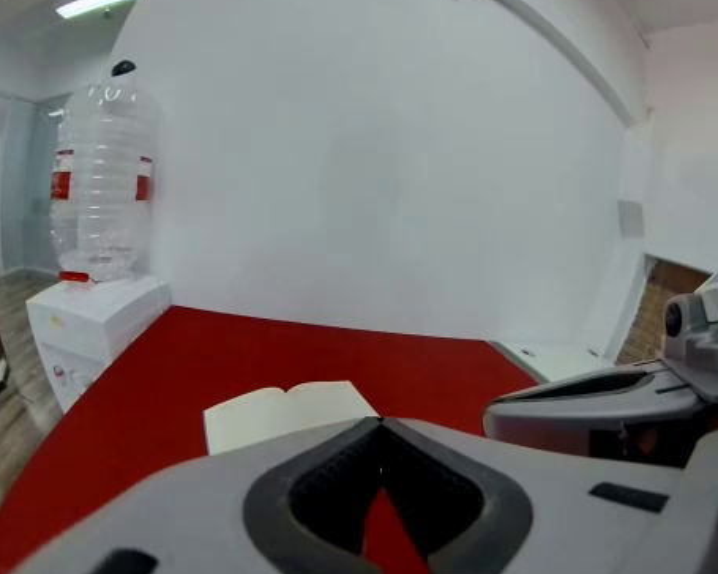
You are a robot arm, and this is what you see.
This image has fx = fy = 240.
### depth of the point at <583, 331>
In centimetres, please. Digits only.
105.6

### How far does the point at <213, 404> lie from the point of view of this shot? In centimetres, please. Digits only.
35.3

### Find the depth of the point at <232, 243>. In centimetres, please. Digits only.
63.0

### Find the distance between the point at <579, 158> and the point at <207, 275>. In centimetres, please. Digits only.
151.5

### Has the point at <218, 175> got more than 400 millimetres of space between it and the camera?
Yes.

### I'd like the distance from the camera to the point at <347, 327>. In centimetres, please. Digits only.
76.2

